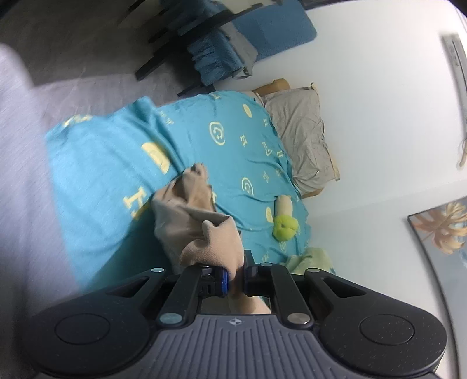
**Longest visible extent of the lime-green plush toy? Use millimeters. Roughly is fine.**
198 millimetres

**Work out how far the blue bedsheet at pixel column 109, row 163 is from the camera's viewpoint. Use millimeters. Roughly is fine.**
288 millimetres

